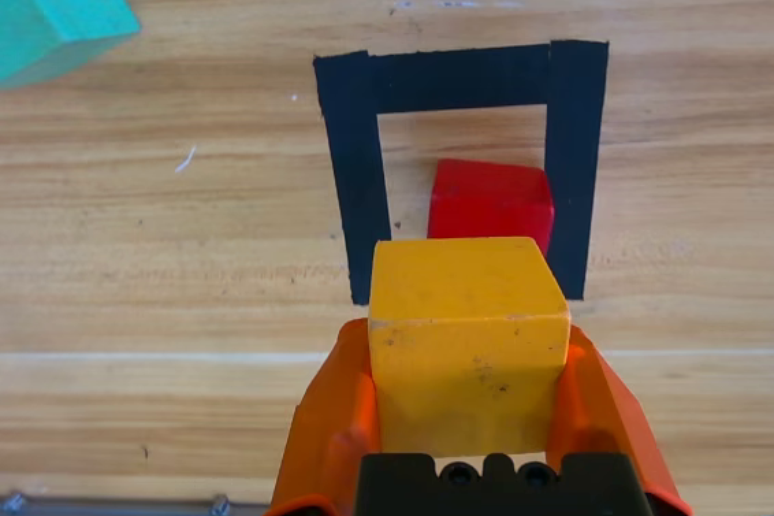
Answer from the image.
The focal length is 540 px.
Query: Find the true width of the yellow cube seen at (468, 341). I need it in centimetres. Leave out the unit.
Result: 4.5
Query: which is nearer, the yellow cube seen at (468, 341) or the red cube seen at (491, 204)
Result: yellow cube
